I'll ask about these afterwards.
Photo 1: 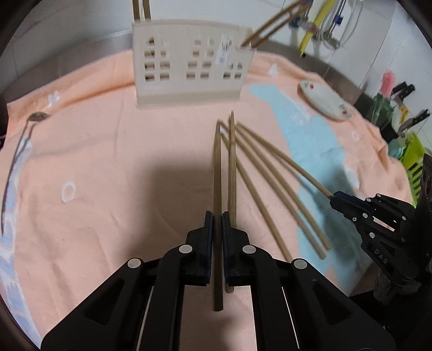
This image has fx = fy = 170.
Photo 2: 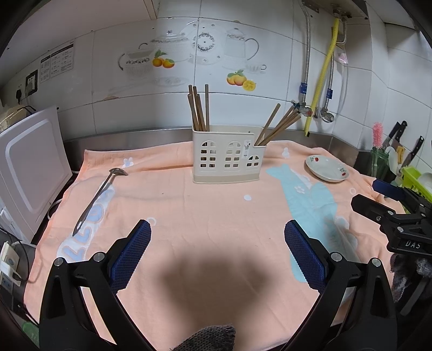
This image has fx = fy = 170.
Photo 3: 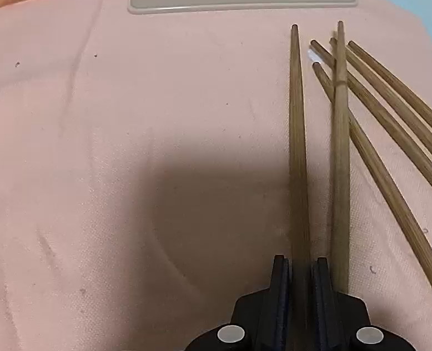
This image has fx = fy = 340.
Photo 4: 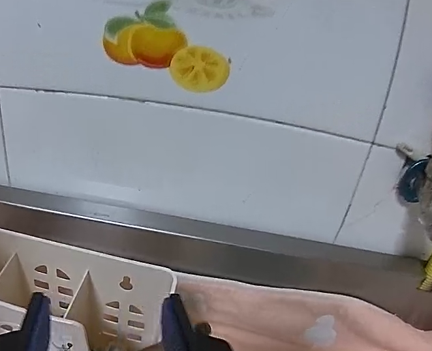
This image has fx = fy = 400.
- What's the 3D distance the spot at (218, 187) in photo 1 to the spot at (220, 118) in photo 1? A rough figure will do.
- Just about 0.13 m.
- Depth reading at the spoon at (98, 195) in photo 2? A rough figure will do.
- Depth: 0.33 m.
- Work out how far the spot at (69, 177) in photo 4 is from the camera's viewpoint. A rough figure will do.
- It's about 0.36 m away.
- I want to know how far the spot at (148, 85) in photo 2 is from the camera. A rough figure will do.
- Its depth is about 0.41 m.
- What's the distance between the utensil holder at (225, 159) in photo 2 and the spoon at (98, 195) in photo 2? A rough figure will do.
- Looks like 0.34 m.
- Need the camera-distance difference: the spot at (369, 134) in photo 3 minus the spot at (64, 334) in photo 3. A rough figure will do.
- by 0.05 m
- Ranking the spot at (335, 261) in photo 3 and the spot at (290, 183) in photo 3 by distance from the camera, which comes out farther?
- The spot at (290, 183) in photo 3 is the farther one.
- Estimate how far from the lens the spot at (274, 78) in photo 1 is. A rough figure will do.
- Estimated at 0.40 m.
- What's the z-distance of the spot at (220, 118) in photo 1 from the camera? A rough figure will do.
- Its depth is about 0.25 m.
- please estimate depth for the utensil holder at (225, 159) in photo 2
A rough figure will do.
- It's about 0.42 m away.
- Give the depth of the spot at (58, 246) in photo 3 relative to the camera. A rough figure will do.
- About 0.13 m.
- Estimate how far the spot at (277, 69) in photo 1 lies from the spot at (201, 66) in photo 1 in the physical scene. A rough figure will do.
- Around 0.30 m.
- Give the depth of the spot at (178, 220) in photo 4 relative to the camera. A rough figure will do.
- 0.37 m, roughly.
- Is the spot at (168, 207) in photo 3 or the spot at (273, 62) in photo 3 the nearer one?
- That would be the spot at (168, 207) in photo 3.
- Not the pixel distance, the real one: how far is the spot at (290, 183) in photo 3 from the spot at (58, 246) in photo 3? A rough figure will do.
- Estimated: 0.10 m.
